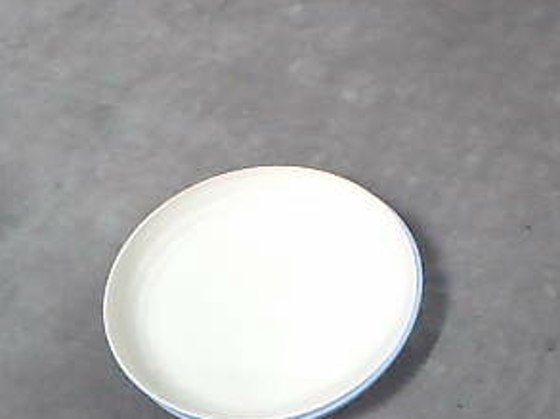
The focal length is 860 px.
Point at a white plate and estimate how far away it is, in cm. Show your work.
Pixel: (264, 293)
Edge pixels: (104, 298), (419, 298)
Span in the image = 419 - 104 = 315 px
Real span ≈ 20.9 cm
Depth = focal length · real span / span in the image = 860 · 20.9 / 315 = 57.1 cm
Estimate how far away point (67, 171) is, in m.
0.707
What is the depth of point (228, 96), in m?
0.713
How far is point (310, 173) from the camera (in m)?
0.603
